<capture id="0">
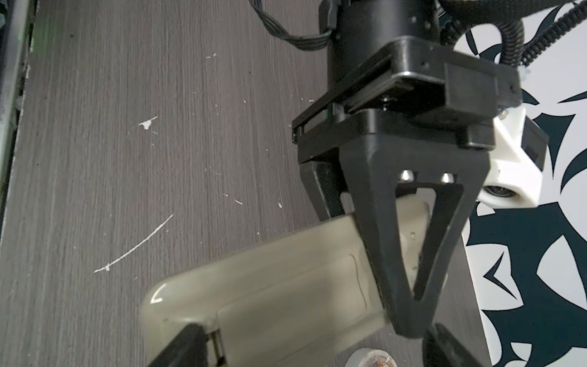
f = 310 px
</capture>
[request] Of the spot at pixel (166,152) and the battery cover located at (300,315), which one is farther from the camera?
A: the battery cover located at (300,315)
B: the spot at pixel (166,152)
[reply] B: the spot at pixel (166,152)
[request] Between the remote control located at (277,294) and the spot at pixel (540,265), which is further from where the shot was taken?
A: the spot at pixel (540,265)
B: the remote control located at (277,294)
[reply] A: the spot at pixel (540,265)
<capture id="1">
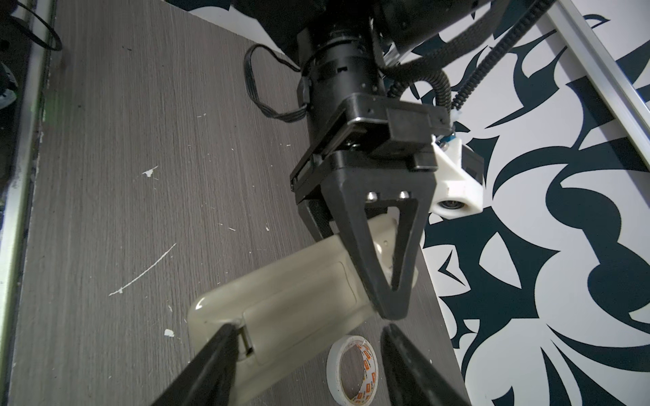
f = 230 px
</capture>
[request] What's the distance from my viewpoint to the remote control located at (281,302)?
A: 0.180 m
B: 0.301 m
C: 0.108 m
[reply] C: 0.108 m
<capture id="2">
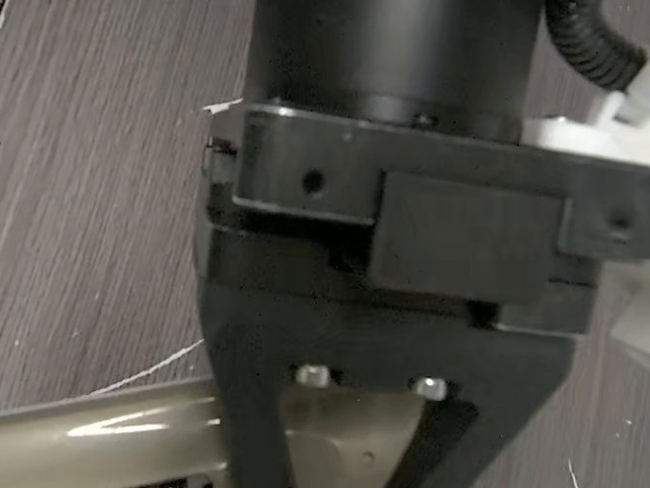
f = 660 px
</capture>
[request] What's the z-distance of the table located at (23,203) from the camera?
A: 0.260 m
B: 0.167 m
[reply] A: 0.260 m
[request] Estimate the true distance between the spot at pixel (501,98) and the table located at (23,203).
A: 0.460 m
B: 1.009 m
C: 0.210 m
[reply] C: 0.210 m
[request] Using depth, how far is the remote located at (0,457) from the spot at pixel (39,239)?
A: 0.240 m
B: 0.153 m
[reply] B: 0.153 m
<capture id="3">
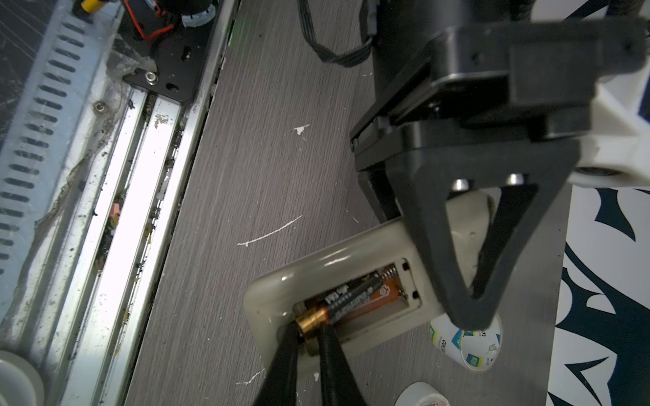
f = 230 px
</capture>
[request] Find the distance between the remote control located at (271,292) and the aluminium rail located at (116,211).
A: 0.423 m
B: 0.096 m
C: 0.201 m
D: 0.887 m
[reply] C: 0.201 m
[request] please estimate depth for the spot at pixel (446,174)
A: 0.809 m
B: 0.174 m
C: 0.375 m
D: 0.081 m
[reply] D: 0.081 m
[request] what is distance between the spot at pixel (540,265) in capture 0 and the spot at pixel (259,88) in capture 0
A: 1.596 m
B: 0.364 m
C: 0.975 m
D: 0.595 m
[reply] D: 0.595 m
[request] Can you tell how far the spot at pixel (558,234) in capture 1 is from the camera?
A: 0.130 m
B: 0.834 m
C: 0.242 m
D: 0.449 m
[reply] D: 0.449 m
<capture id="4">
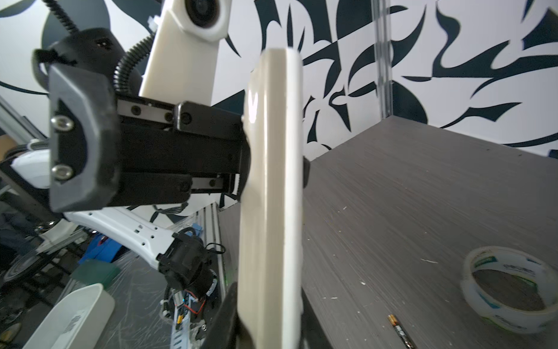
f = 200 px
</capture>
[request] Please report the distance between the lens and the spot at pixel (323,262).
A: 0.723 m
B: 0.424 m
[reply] B: 0.424 m
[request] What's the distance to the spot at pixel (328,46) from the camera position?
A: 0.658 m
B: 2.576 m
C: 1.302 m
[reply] A: 0.658 m
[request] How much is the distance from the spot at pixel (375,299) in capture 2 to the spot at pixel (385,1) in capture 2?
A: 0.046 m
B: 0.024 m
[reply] A: 0.046 m
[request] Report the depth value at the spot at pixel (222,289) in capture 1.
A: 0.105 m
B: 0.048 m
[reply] A: 0.105 m
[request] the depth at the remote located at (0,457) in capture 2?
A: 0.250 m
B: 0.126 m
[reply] B: 0.126 m
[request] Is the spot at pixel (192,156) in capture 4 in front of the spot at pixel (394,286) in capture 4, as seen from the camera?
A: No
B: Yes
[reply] B: Yes
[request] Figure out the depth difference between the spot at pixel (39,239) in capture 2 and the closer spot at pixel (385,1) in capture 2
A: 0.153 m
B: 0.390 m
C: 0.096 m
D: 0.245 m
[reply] A: 0.153 m
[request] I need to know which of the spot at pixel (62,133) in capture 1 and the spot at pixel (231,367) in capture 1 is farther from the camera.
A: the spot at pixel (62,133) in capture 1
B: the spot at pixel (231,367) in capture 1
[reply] A: the spot at pixel (62,133) in capture 1
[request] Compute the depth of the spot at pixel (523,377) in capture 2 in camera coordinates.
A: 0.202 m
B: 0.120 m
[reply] B: 0.120 m
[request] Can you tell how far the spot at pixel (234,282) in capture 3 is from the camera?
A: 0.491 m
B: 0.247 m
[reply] B: 0.247 m
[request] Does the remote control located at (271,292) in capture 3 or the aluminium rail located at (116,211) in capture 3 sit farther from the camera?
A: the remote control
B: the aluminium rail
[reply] B: the aluminium rail
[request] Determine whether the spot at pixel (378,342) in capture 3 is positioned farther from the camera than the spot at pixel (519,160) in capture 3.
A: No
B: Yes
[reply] B: Yes
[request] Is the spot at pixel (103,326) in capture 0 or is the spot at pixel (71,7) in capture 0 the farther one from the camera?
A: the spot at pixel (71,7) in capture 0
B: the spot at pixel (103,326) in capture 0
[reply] A: the spot at pixel (71,7) in capture 0
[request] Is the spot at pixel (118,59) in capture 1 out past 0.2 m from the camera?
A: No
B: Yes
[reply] B: Yes
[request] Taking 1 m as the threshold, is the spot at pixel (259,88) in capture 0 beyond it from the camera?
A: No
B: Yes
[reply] A: No
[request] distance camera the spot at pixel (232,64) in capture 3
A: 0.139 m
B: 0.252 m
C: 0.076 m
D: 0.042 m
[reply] B: 0.252 m
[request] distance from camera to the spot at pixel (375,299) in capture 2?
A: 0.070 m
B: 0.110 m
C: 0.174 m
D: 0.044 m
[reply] B: 0.110 m
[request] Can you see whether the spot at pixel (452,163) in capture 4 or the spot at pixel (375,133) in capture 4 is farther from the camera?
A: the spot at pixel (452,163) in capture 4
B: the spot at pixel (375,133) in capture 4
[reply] B: the spot at pixel (375,133) in capture 4
